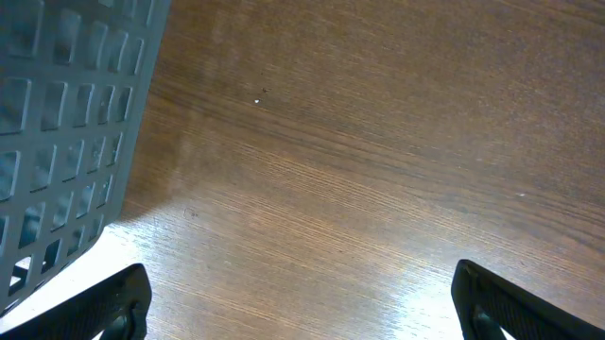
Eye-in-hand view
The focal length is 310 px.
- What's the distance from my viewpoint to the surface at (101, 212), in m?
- 0.255 m
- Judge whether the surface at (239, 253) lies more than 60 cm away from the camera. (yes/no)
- No
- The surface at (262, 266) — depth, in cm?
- 30.2 cm
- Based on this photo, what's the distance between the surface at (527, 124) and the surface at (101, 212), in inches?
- 14.4 in
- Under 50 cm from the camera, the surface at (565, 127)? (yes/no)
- Yes
